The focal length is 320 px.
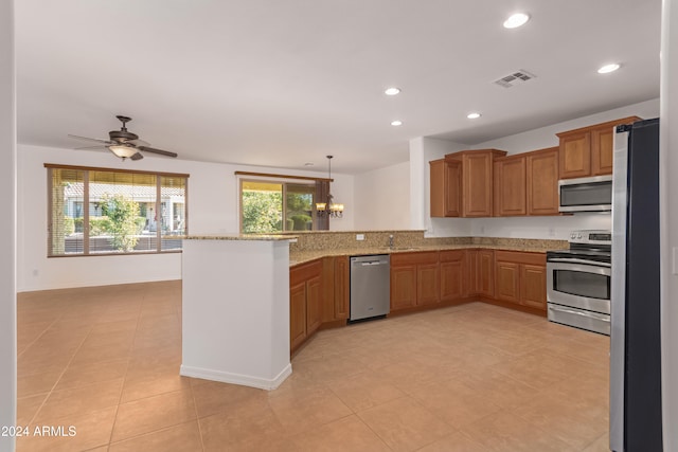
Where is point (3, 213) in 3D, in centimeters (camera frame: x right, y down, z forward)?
(-108, -4, 104)

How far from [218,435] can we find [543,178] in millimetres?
4787

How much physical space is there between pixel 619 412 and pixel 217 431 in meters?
2.23

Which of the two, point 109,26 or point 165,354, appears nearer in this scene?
point 109,26

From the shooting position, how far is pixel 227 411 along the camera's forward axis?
7.16 ft

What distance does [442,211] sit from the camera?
521 centimetres

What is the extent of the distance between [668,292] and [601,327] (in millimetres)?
3072

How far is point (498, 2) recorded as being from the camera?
6.86ft

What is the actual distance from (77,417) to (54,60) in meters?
2.93

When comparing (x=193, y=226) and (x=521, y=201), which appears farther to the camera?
(x=193, y=226)

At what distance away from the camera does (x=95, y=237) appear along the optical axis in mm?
6438

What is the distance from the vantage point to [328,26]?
92.7 inches

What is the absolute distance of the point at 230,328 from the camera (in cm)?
257

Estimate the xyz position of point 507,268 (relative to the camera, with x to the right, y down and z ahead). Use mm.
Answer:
(2457, 616, 4672)

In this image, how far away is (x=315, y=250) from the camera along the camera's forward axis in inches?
170

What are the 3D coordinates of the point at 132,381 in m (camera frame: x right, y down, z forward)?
(-1.66, 1.26, 2.59)

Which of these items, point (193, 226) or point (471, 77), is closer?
point (471, 77)

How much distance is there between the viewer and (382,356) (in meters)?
3.08

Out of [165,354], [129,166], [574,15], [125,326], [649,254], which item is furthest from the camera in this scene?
[129,166]

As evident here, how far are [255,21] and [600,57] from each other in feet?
9.53

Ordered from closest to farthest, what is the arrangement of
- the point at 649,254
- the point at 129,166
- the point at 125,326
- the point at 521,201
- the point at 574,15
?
1. the point at 649,254
2. the point at 574,15
3. the point at 125,326
4. the point at 521,201
5. the point at 129,166

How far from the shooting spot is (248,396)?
7.77 feet

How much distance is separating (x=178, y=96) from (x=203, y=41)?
4.47ft
